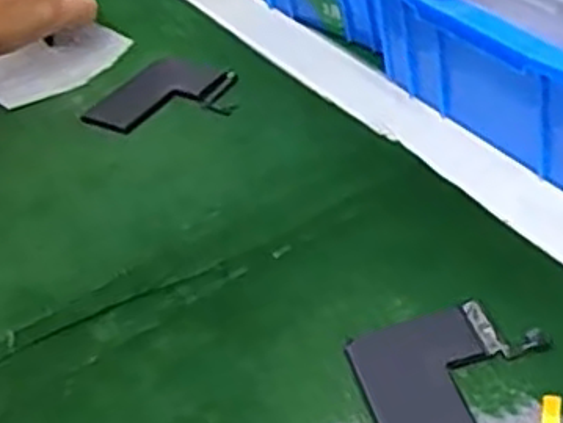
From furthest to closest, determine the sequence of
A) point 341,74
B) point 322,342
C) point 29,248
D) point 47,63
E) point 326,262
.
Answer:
point 47,63 → point 341,74 → point 29,248 → point 326,262 → point 322,342

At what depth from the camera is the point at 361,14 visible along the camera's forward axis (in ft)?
2.033

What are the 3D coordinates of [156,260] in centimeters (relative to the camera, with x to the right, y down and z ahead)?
(-6.3, 2.5, 47.9)

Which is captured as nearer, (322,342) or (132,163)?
(322,342)

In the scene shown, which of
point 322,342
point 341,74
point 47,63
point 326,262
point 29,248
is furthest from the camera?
point 47,63

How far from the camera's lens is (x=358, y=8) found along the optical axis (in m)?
0.617

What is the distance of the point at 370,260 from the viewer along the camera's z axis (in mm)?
455

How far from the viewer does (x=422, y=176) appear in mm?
499

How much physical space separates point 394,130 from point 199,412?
21.9 centimetres

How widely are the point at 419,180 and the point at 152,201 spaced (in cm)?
14.5

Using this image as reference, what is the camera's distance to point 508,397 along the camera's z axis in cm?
37.6

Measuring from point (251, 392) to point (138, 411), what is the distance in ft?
0.161

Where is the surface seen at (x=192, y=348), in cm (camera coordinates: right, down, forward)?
(-4.0, 6.3, 43.0)

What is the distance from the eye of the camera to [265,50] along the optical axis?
643mm

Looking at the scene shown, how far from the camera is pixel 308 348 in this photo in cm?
41.4

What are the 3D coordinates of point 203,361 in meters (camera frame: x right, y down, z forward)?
(-0.035, 0.067, 0.423)

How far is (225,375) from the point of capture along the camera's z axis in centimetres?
41.3

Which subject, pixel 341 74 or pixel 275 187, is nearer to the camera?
pixel 275 187

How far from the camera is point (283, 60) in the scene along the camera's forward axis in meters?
0.632

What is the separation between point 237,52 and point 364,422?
0.341 m

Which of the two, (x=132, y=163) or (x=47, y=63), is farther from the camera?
(x=47, y=63)

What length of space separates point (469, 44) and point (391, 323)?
0.509ft

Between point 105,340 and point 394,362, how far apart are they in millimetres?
137
